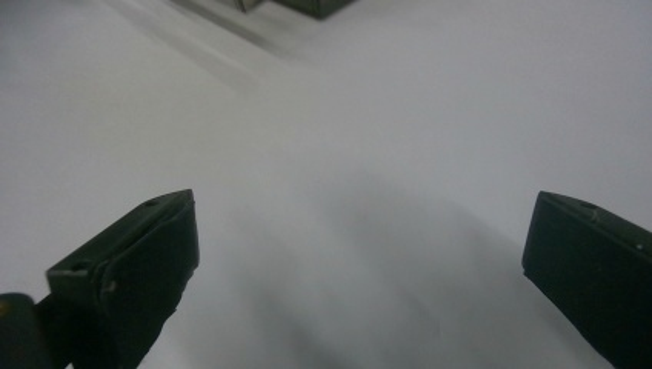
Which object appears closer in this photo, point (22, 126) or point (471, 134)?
point (471, 134)

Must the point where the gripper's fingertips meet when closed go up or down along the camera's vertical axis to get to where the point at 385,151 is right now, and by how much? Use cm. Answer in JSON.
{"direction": "up", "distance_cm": 2.4}

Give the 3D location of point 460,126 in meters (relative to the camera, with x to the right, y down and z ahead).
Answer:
(0.075, -0.032, 0.185)

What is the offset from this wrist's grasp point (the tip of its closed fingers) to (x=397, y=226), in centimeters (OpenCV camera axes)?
(2.4, 1.3, 4.0)

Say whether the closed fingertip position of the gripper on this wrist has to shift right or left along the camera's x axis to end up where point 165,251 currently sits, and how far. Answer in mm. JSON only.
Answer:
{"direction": "left", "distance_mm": 44}

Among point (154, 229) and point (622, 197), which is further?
point (622, 197)

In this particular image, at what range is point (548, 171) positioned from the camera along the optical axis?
0.16 meters

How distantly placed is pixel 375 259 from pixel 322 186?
46 millimetres

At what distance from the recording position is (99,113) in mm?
214

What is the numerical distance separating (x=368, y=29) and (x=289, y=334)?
0.704 feet

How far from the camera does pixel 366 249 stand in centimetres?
14.6

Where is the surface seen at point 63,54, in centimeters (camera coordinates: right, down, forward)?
(-20.3, -10.1, 25.8)

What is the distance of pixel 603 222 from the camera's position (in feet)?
0.23

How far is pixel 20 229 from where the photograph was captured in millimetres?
165

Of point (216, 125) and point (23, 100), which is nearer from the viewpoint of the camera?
point (216, 125)

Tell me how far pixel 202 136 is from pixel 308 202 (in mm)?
80

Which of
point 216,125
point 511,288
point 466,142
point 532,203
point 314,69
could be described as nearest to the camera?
point 511,288

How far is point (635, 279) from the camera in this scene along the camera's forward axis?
6.3cm

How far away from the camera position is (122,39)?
26.5 centimetres

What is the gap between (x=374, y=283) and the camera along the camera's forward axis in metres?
0.14

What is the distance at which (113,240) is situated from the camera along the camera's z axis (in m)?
0.06

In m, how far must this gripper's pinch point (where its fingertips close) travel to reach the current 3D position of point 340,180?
0.06

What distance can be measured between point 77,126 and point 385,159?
19.0cm

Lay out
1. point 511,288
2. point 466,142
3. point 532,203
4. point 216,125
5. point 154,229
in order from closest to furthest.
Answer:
point 154,229, point 511,288, point 532,203, point 466,142, point 216,125

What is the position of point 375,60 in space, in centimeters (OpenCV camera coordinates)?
(3.4, -8.3, 22.5)

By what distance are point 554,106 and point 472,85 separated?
0.150 feet

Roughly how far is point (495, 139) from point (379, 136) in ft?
0.20
